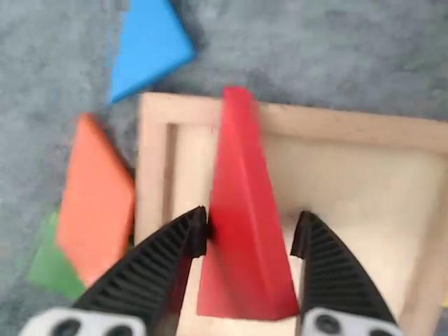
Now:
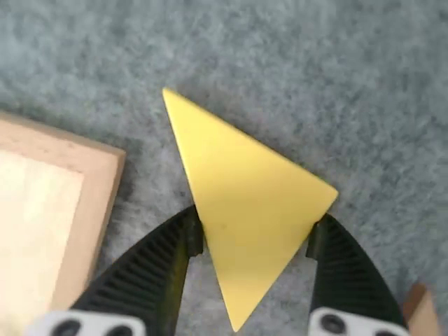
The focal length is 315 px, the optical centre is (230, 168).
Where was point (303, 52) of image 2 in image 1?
out of view
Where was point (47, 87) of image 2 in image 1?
[392, 82]
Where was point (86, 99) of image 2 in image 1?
[429, 85]
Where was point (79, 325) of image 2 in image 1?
on the gripper
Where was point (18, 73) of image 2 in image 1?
[365, 76]
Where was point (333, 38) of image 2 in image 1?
out of view
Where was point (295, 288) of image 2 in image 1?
out of view
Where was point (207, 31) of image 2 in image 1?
out of view
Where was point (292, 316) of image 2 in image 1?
out of view
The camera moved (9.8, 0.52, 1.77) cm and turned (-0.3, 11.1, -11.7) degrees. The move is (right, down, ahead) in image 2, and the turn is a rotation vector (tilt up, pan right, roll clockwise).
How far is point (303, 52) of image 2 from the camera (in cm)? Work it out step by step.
Same point in image 1: out of view, so can't triangulate
Depth ≈ 10.3 cm
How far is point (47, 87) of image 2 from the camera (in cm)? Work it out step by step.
Same point in image 1: (392, 82)
Lens distortion: small
Without the rotation = (392, 82) rotated by (0.3, -11.1, 11.7) degrees = (334, 113)
Disparity in x = 334 - 47 = 287 px
Pixels from centre = 334 - 230 = 104 px
Depth = (focal length · move right - pixels from centre · move ahead) / disparity = (315 · 9.8 - 104 · 1.77) / 287 = (3087 - 184.08) / 287 = 2902.92 / 287 = 10.1 cm
